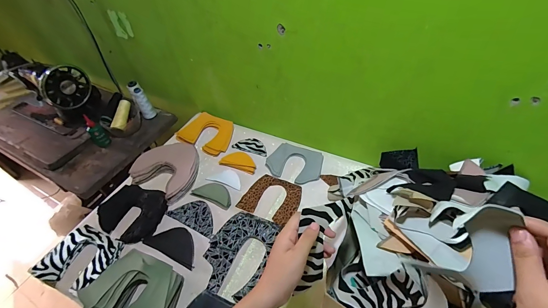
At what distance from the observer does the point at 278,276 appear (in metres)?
0.33

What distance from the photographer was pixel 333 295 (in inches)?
18.31

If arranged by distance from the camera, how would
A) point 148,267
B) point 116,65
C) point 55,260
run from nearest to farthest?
1. point 148,267
2. point 55,260
3. point 116,65

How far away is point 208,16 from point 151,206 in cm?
50.1

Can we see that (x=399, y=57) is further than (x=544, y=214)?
Yes

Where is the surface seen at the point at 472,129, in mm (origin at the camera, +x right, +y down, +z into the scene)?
(384, -48, 541)

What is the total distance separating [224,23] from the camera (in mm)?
687

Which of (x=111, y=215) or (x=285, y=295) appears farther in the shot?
(x=111, y=215)

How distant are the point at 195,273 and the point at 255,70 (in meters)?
0.51

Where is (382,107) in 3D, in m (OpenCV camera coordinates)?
(0.236, -0.101, 0.607)

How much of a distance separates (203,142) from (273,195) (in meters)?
0.30

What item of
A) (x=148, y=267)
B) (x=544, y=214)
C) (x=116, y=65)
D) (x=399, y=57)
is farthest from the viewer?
(x=116, y=65)

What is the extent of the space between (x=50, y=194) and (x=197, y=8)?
5.858 feet

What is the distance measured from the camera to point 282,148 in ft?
2.68

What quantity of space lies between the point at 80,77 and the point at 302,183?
0.78 m

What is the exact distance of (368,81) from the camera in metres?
0.58

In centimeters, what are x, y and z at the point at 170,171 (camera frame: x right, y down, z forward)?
(-29.7, 5.2, 80.4)

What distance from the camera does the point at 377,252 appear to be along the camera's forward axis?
1.455 feet

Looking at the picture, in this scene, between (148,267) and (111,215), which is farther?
(111,215)

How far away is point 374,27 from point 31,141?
1.12m

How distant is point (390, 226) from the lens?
461mm

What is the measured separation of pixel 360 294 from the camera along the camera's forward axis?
17.95 inches

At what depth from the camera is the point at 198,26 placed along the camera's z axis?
73.3cm
